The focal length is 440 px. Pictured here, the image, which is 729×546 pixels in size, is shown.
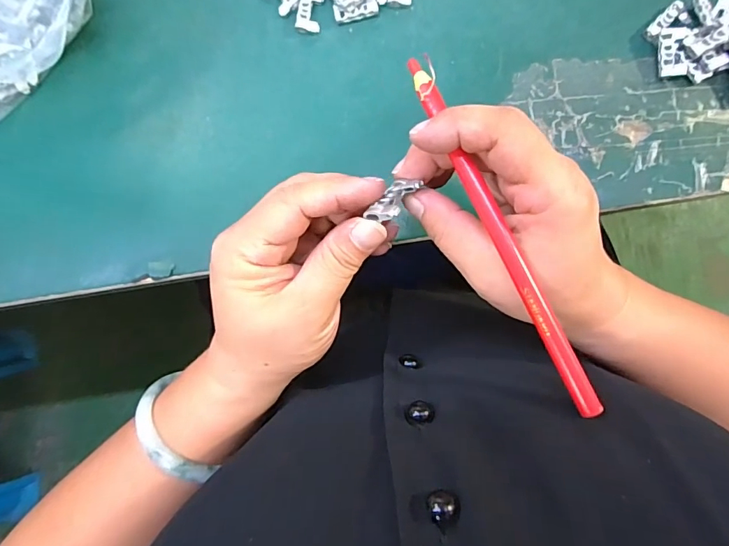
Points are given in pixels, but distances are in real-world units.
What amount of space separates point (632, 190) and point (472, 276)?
15.1 centimetres

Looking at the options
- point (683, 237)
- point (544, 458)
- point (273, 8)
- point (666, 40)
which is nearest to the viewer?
point (544, 458)

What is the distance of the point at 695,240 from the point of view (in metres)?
0.943

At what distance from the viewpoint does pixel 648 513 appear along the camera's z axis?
14.3 centimetres

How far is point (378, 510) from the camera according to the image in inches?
6.22

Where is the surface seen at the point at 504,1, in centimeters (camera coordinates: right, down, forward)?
(9.6, -18.6, 28.5)

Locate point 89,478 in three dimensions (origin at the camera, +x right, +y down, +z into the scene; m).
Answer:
(-0.140, 0.105, 0.243)

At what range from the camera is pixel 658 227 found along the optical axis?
95.1 centimetres

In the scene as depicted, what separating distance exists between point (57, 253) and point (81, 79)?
4.89 inches

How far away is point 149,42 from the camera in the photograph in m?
0.315

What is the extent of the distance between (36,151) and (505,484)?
0.357 m

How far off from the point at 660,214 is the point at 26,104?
1106 mm

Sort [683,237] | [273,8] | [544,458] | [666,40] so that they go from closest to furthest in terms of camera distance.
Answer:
1. [544,458]
2. [666,40]
3. [273,8]
4. [683,237]

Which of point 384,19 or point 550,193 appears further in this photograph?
point 384,19

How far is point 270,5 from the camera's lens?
0.996ft

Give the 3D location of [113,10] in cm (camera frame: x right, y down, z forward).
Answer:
(-18.1, -19.2, 31.9)

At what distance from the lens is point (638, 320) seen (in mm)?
203

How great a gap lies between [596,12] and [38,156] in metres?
0.395

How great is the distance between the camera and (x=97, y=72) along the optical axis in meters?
0.317

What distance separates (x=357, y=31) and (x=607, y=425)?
0.278m

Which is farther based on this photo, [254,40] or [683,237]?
[683,237]

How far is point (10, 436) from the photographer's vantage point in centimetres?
105.9

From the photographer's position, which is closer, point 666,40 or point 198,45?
point 666,40
